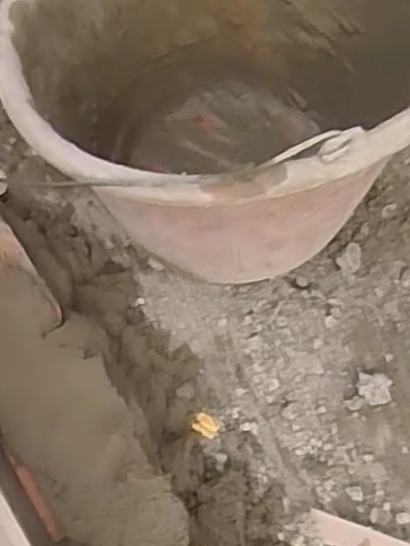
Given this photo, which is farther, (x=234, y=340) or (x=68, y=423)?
(x=234, y=340)

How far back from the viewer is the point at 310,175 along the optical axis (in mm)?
377

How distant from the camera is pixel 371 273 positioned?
0.606 metres

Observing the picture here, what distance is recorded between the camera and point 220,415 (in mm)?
534

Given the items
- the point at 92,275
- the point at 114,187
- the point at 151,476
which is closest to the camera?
the point at 114,187

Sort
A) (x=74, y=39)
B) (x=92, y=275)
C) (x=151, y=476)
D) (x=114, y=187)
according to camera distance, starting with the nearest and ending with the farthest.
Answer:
(x=114, y=187), (x=151, y=476), (x=74, y=39), (x=92, y=275)

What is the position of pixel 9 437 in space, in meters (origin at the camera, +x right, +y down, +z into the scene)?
(-0.122, 0.103, 0.433)

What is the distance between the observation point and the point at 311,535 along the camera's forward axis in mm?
501

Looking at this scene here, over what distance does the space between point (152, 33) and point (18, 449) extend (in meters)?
0.335

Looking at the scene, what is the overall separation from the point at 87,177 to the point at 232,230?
10.9cm

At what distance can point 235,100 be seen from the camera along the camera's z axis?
64.8cm

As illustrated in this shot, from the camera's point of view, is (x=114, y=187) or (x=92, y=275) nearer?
(x=114, y=187)

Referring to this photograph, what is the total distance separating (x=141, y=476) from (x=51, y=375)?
0.087 metres

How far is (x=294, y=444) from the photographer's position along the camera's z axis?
1.763ft

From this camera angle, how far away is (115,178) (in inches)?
15.19

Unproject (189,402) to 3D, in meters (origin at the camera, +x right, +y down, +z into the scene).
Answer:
(-0.012, 0.097, 0.535)

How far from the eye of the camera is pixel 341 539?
505mm

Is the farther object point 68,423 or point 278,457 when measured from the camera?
point 278,457

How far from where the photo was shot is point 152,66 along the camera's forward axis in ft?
1.947

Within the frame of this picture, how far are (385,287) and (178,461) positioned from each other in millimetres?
226

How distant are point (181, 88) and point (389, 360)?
28.5 cm

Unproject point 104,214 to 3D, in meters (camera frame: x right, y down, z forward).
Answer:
(-0.086, -0.049, 0.604)
